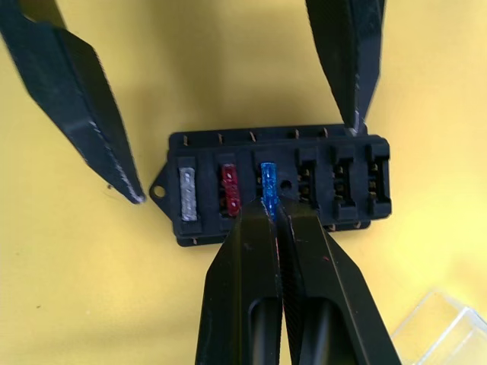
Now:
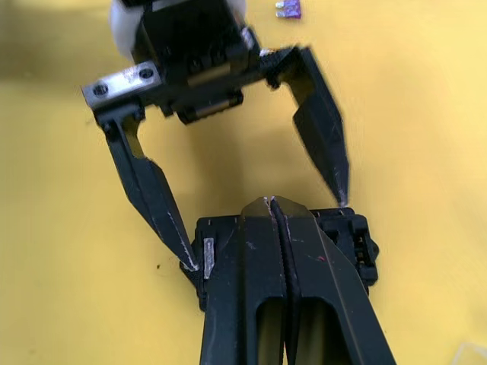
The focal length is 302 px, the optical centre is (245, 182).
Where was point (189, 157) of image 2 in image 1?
[147, 32]
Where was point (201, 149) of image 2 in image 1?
[166, 21]
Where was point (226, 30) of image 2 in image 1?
out of view
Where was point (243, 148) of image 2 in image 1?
[227, 29]
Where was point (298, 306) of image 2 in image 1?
on the gripper
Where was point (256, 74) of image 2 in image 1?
out of view
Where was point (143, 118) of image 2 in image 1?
out of view
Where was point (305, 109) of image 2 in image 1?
out of view
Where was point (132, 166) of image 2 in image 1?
[29, 35]
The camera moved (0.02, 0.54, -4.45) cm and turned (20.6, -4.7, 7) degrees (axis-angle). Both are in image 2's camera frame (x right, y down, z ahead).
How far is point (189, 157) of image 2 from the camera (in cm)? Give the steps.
In image 1: (147, 32)
Lens distortion: small
With the camera's turn undone = (147, 32) rotated by (-20.6, 4.7, -7) degrees = (172, 163)
Parallax in x = 172 − 189 = -17 px
Pixels from centre = 172 − 245 = -73 px
Depth = (focal length × move right − pixels from centre × move ahead) ÷ parallax = (302 × 0.02 − (-73) × (-4.45)) ÷ (-17) = (6.04 − 324.85) ÷ (-17) = -318.81 ÷ (-17) = 18.8 cm
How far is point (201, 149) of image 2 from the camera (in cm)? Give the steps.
In image 1: (166, 21)
Lens distortion: small
With the camera's turn undone = (166, 21) rotated by (-20.6, 4.7, -7) degrees = (188, 152)
Parallax in x = 188 − 201 = -13 px
Pixels from centre = 188 − 245 = -57 px
Depth = (focal length × move right − pixels from centre × move ahead) ÷ parallax = (302 × 0.02 − (-57) × (-4.45)) ÷ (-13) = (6.04 − 253.65) ÷ (-13) = -247.61 ÷ (-13) = 19.0 cm
